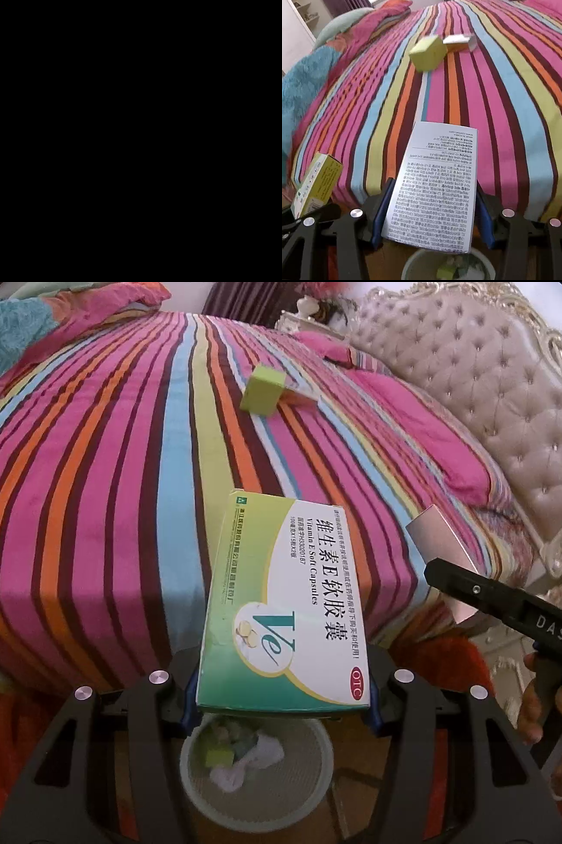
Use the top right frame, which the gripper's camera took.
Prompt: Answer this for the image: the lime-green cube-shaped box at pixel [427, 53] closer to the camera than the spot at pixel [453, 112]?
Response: no

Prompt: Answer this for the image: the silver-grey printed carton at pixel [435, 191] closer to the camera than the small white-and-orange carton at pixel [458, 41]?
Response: yes

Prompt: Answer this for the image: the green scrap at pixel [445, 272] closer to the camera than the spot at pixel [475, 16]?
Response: yes

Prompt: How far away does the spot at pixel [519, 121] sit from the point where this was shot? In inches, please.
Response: 7.5in

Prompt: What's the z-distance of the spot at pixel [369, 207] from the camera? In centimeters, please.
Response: 8.4cm

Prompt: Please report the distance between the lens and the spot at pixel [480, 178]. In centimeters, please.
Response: 18.1cm

